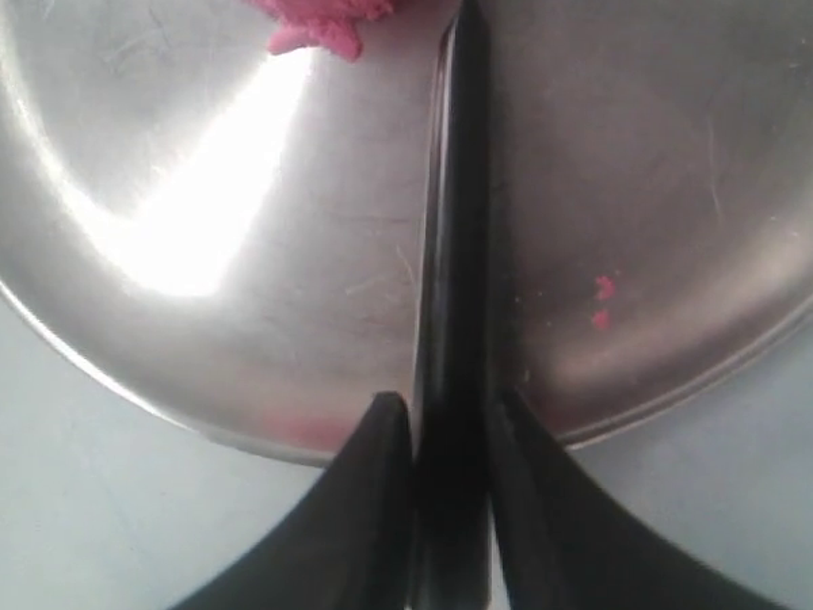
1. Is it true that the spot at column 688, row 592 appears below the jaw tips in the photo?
yes
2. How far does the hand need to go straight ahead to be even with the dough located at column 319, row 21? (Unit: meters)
0.061
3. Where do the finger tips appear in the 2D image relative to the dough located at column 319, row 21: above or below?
below
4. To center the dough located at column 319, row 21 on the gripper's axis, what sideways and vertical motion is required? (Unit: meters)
left: 0.024; up: 0.077
